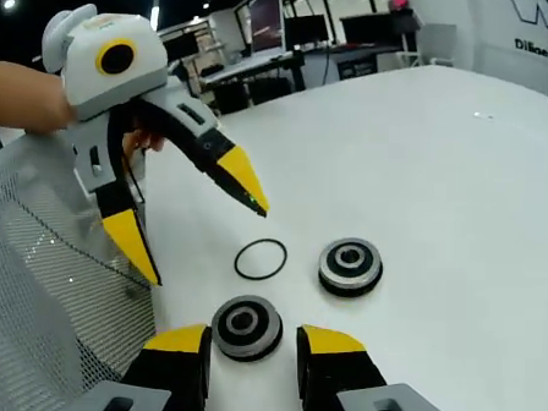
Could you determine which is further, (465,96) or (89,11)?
(465,96)

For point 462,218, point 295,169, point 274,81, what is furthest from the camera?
point 274,81

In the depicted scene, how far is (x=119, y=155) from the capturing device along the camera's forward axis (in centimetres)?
16.2

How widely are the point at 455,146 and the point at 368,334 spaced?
28.6 cm

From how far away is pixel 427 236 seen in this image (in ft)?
0.60

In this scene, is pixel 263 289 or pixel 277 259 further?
pixel 277 259

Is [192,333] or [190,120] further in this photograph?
[190,120]

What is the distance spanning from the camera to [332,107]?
49.3 cm

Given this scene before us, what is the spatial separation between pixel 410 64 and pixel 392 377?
2.21m

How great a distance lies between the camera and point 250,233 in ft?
0.77

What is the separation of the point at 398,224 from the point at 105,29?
26.1cm

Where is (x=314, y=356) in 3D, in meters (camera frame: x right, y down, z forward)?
(0.015, 0.052, 0.077)

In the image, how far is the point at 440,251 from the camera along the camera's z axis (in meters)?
0.17

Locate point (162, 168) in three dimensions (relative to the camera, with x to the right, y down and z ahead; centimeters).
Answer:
(-19.5, -6.5, 41.9)

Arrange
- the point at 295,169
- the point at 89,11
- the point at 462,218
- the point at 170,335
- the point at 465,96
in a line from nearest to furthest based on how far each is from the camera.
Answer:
the point at 170,335
the point at 89,11
the point at 462,218
the point at 295,169
the point at 465,96

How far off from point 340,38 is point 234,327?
12.076 feet

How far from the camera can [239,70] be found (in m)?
0.62

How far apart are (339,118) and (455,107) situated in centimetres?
25.5

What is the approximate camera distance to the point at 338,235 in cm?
20.9

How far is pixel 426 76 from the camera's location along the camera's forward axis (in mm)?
641

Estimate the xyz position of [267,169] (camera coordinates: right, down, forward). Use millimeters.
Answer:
(-8, -46, 328)

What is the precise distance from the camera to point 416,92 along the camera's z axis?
0.50 meters

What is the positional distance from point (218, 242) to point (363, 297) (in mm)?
137
